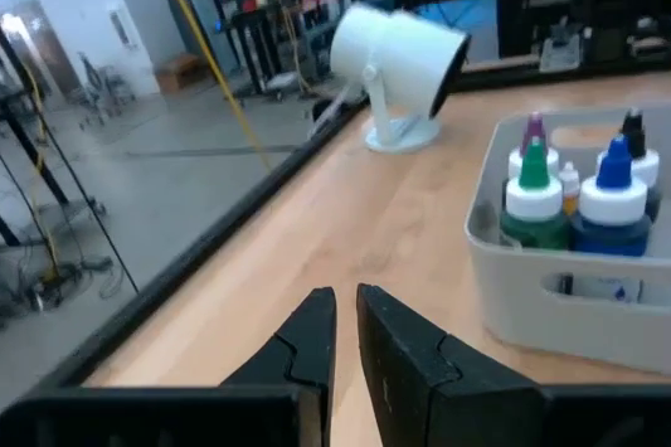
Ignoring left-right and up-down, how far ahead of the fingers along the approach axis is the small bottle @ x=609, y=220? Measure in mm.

99 millimeters

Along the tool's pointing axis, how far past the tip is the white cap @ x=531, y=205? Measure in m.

0.116 meters

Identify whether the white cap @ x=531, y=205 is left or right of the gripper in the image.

Right

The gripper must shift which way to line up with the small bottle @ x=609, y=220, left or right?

Right

